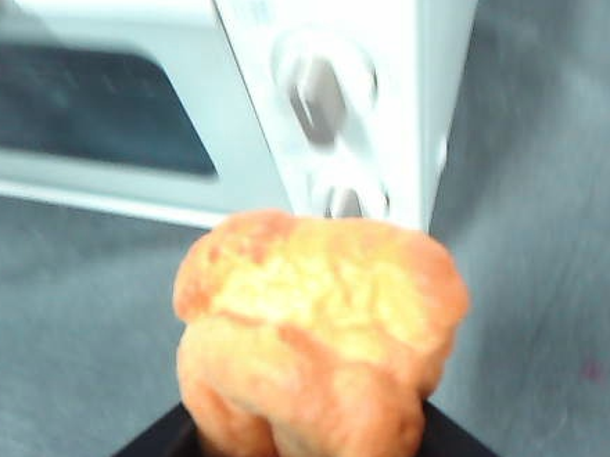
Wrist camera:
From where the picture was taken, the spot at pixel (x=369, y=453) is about 9 centimetres away.
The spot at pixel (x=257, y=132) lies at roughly 26 centimetres from the camera.
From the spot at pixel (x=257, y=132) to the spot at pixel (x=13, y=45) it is 10 centimetres.
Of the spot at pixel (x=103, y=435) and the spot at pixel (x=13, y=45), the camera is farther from the spot at pixel (x=103, y=435).
